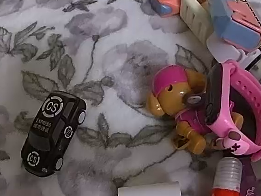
- For my lab report, what is the width of the black toy car at (53, 134) (mm)? Roughly is fine.
= 34
- How long is the black toy car at (53, 134) from one end to the other (mm)? Roughly is fine.
= 70
- From the camera, how far is the black toy car at (53, 134) (mm)? Roughly is fine.
= 211
- I need the actual distance from the toy dog at (178, 101) to the orange-and-blue case at (233, 21), not the on-screen one. I need it in mm. Roughly is fine.
= 73
